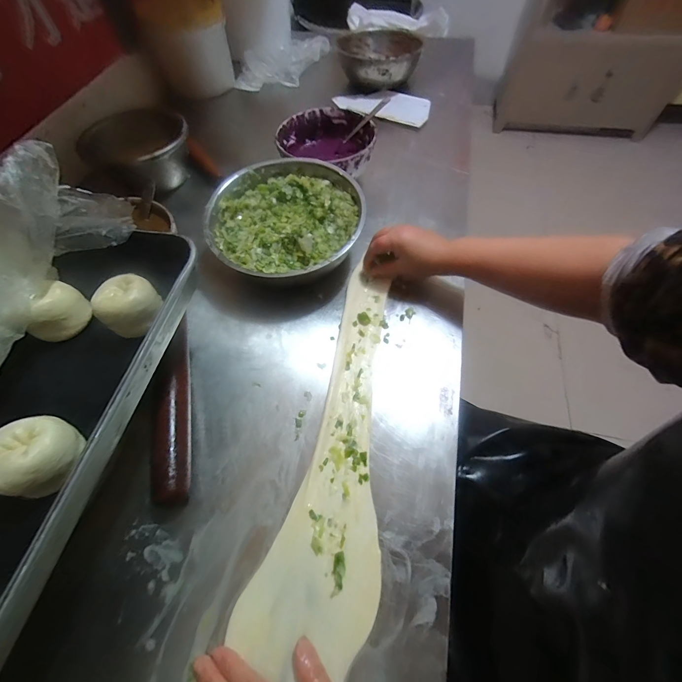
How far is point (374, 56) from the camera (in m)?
0.784
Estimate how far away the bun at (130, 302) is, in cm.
33.4
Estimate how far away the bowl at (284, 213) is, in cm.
51.1
